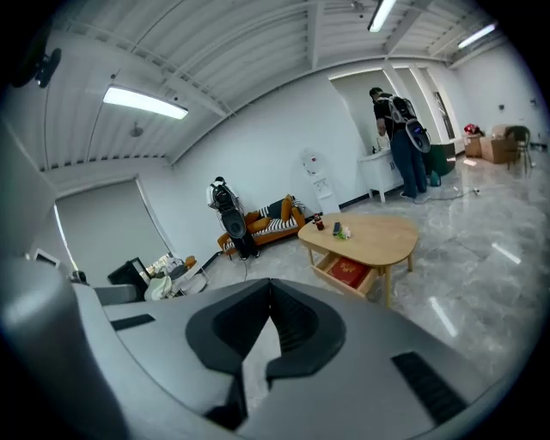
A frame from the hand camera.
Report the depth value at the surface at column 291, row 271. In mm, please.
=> Close to 1476 mm.
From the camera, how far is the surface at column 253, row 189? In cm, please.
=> Depth: 271 cm.
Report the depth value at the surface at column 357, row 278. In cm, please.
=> About 59 cm.
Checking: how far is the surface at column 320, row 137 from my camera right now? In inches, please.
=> It's about 84 in away.
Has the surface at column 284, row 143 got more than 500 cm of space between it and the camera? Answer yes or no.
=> no
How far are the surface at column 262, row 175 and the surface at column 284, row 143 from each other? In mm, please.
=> About 767 mm, straight-line.
